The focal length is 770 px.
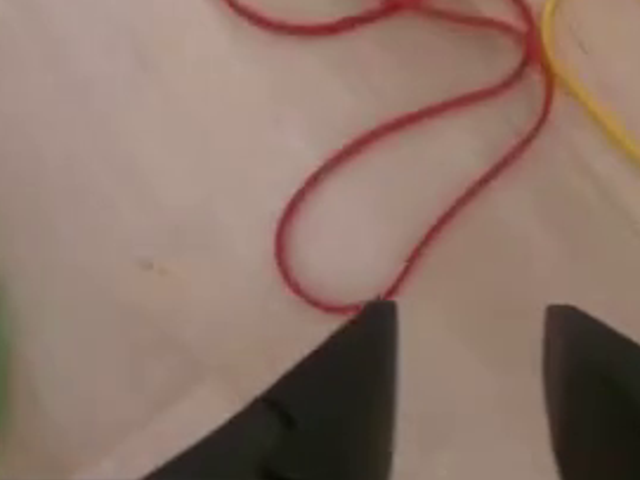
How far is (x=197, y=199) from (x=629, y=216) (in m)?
0.093

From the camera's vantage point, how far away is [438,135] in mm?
164

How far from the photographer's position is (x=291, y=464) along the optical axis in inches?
2.48

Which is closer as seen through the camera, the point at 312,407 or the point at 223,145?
the point at 312,407

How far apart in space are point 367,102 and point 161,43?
0.047 metres

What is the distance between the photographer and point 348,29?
0.167 m

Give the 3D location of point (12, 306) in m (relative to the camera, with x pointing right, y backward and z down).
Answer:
(-0.065, -0.174, 0.014)

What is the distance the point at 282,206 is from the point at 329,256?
1.5cm

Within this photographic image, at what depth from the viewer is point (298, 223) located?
167mm

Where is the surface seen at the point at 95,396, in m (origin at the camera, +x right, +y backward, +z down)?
(-0.047, -0.171, 0.033)

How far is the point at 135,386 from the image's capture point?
170 mm

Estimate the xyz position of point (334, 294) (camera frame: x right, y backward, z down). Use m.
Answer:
(0.003, -0.165, 0.011)

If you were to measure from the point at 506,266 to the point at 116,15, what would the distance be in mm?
102

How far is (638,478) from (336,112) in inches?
4.38

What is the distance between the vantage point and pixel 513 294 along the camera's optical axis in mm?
161

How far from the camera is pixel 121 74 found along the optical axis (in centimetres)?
17.3

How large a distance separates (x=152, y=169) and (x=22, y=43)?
0.134 ft

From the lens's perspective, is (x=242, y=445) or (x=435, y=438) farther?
(x=435, y=438)

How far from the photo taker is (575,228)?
0.523ft

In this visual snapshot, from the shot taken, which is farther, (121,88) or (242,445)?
(121,88)

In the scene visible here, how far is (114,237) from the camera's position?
172 mm
